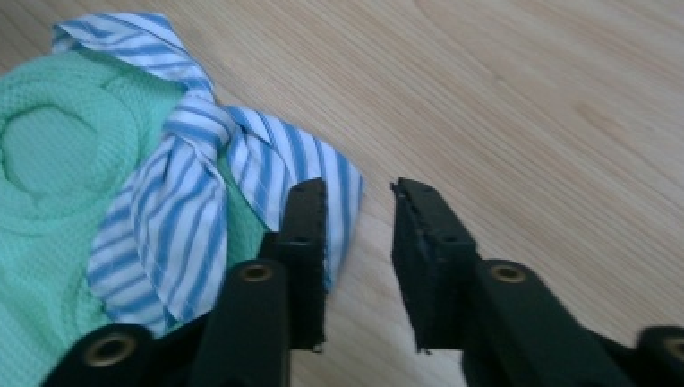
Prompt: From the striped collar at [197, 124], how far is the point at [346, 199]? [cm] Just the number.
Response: 5.9

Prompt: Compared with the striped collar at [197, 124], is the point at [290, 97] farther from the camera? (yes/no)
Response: Yes

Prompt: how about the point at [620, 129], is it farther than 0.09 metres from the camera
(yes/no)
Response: Yes

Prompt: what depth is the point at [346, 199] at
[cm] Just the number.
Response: 13.3

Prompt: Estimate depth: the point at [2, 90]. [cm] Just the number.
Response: 15.4

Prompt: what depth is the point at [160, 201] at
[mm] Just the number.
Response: 127

